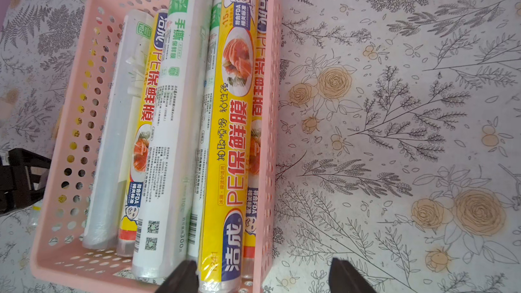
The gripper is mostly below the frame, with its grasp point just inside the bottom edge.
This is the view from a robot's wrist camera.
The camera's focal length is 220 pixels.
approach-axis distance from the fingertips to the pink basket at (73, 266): 3.6 inches
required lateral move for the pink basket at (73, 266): left
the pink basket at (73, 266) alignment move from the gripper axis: 8.1 inches to the left; 4.6 inches down
